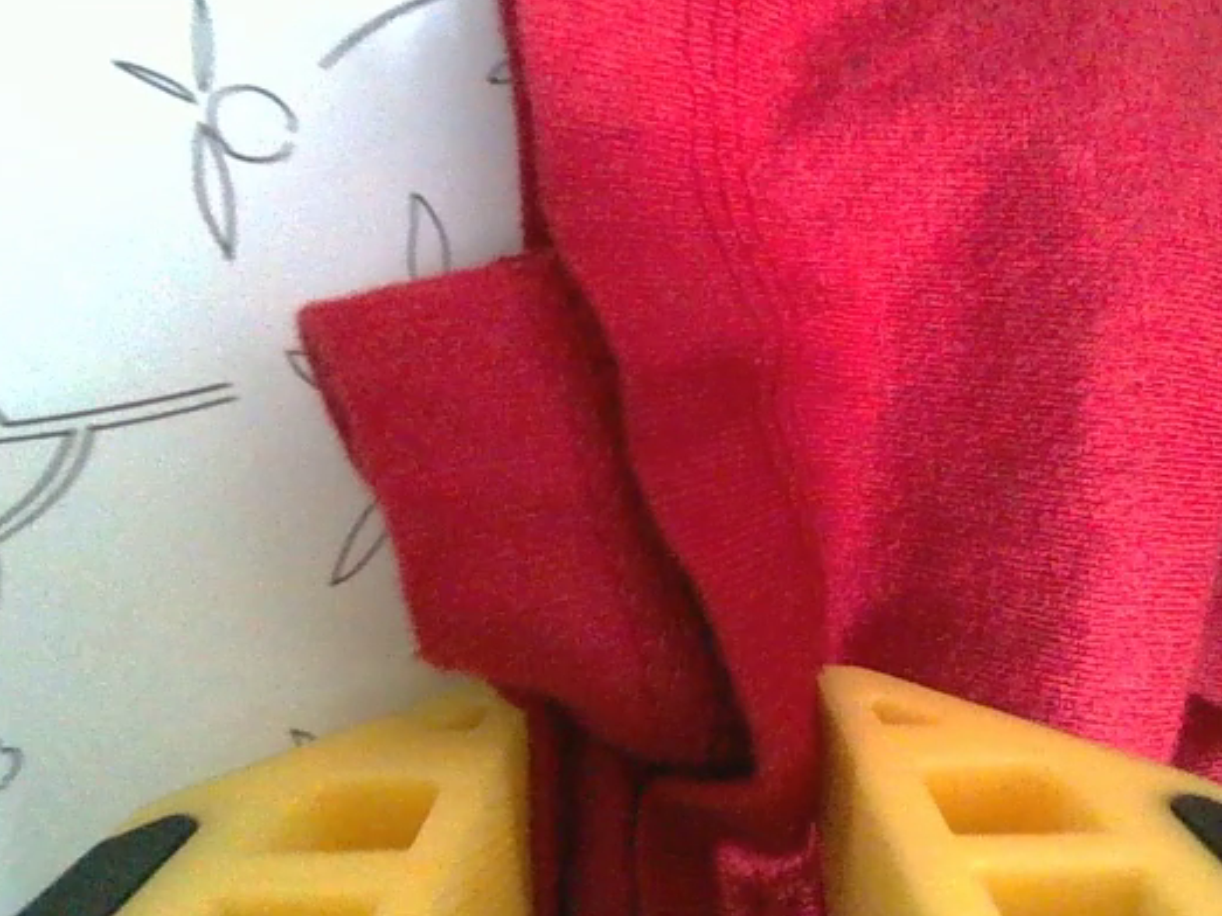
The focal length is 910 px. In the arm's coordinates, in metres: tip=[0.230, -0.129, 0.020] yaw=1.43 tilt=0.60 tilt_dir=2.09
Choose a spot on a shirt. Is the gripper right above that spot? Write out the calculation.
Shirt: pixel (961, 279)
Going straight down, the gripper lands at: (682, 708)
Error right in the picture ≈ 0.035 m
Error up in the picture ≈ 0.043 m
Picture right, in the arm's axes = (cos(yaw), sin(yaw)) = (cos(1.43), sin(1.43)) = (0.140, 0.990)
Picture up, in the arm's axes = (-sin(yaw), cos(yaw)) = (-0.990, 0.140)
Move = error right × picture right + error up × picture up = 0.035 × (0.140, 0.990) + 0.043 × (-0.990, 0.140) = (-0.038, 0.041) m
New position = tip + move = (0.230, -0.129) + (-0.038, 0.041) = (0.192, -0.088) m
Length of the move = √((-0.038)² + 0.041²) = 0.056 m
Lined up (within 0.02 m)? 0.056 ≥ 0.02, so no
